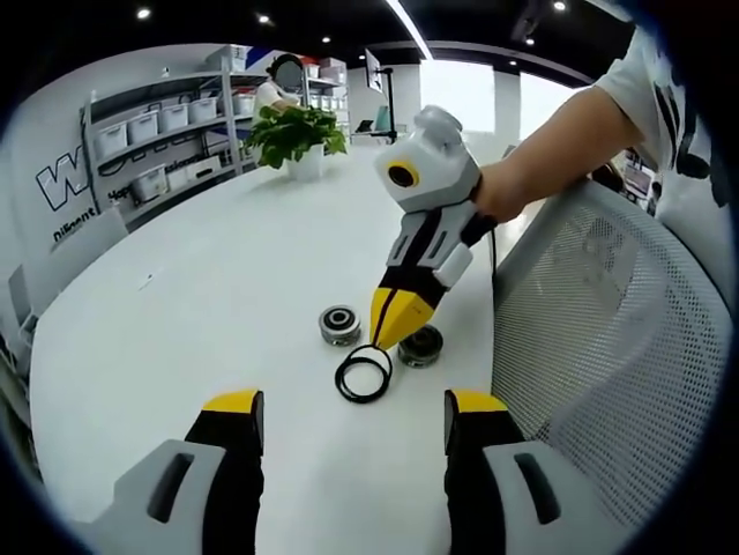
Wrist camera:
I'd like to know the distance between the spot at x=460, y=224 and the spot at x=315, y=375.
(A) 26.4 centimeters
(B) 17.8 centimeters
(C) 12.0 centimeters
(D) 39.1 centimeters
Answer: (B)
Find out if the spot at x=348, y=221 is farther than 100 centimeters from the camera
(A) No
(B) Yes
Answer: (A)
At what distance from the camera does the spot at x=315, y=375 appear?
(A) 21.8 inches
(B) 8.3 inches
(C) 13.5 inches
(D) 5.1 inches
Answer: (B)
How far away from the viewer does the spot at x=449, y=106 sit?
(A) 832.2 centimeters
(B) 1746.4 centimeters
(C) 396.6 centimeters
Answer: (C)
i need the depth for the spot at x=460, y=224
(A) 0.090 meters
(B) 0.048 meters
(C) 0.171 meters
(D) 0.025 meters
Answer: (C)
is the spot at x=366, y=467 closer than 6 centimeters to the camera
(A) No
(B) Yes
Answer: (A)
